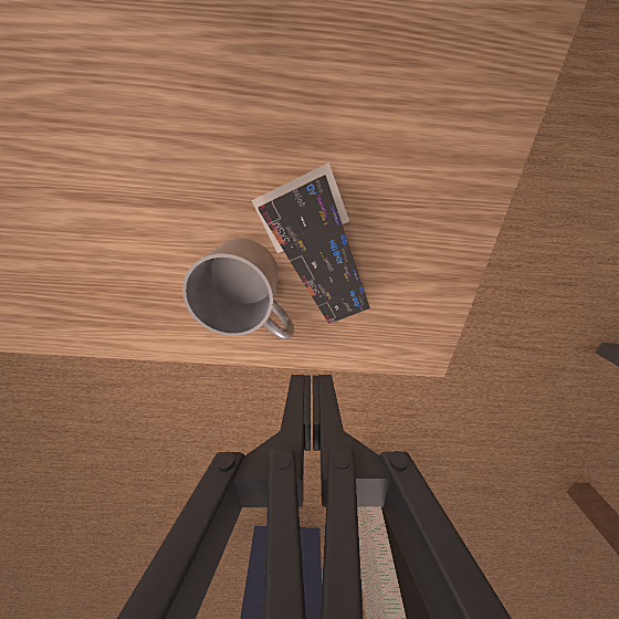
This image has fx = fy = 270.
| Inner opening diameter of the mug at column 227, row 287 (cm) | 7.0 cm |
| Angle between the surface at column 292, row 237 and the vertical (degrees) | 62° |
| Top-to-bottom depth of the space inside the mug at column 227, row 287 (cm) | 6.0 cm |
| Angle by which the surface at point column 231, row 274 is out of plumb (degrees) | 90° |
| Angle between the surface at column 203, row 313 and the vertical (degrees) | 2° |
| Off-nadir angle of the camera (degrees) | 26° |
